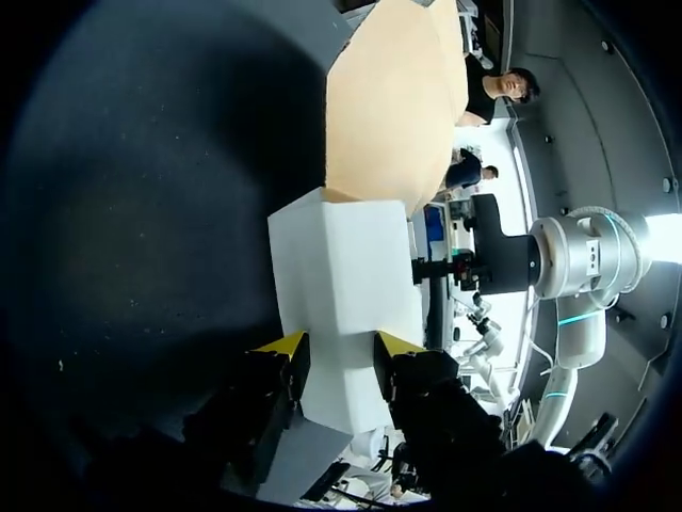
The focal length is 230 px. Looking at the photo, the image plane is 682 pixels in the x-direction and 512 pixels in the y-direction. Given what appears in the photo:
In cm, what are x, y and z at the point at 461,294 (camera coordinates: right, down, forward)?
(97.4, 36.4, 163.6)

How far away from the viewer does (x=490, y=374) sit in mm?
1006

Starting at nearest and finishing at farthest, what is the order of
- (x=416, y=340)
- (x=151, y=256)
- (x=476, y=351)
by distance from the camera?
(x=151, y=256)
(x=416, y=340)
(x=476, y=351)

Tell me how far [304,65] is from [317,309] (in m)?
0.21

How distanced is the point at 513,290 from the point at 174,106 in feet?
1.03

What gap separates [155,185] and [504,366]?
227.0 centimetres

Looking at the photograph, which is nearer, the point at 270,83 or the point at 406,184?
the point at 270,83

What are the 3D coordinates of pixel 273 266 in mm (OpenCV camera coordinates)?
(-38, 9, 120)

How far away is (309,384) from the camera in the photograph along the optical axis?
0.375 feet

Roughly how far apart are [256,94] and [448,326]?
1.76m

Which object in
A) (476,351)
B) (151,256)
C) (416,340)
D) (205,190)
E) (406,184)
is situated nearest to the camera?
(151,256)

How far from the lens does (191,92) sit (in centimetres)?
7.1

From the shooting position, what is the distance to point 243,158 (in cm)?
10.6

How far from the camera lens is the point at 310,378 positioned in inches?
4.46

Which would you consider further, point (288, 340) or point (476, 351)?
point (476, 351)

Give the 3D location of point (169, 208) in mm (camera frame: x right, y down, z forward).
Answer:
(-70, -17, 71)

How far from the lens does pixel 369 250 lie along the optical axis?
10.8 cm

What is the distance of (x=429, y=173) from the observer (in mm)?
221

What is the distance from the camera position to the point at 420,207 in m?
0.27

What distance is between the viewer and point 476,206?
0.696ft

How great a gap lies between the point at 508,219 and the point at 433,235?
173.3cm

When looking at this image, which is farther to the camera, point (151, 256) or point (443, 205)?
point (443, 205)

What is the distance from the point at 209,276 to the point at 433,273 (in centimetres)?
23.4
